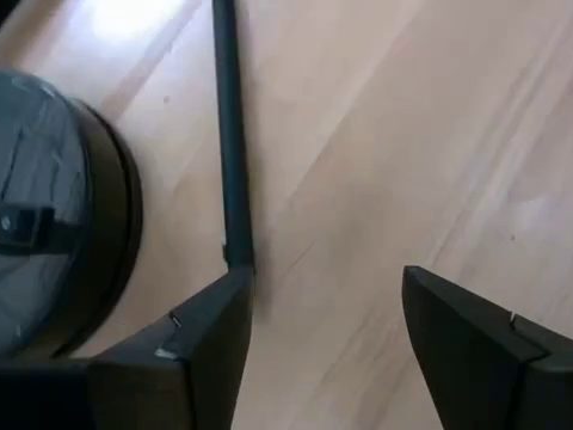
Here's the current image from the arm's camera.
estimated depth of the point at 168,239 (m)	0.153
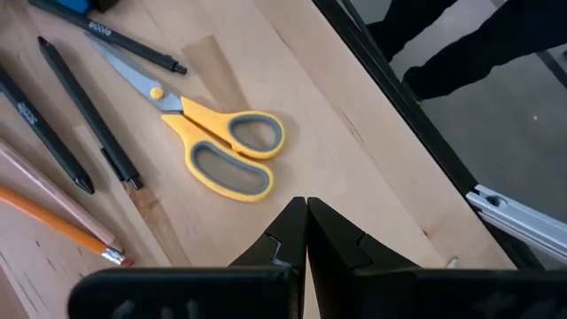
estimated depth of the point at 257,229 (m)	0.221
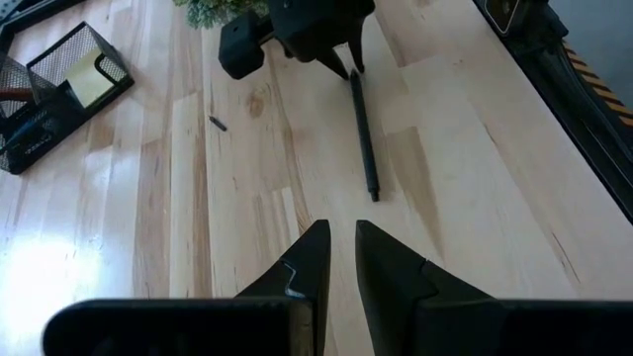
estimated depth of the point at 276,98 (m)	0.349
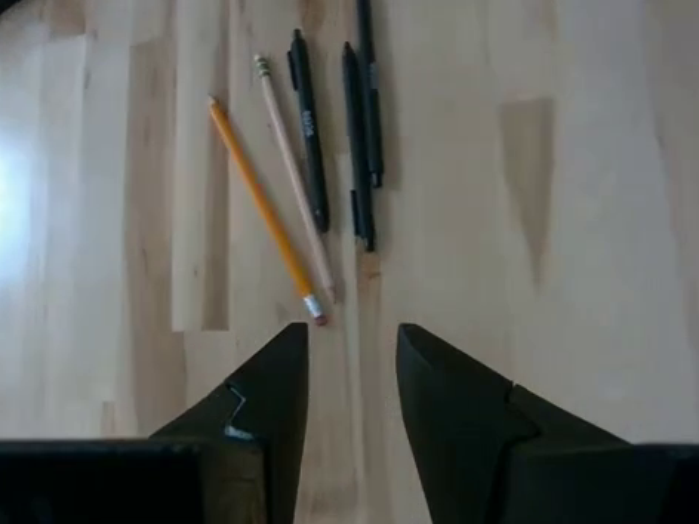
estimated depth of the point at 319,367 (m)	0.303
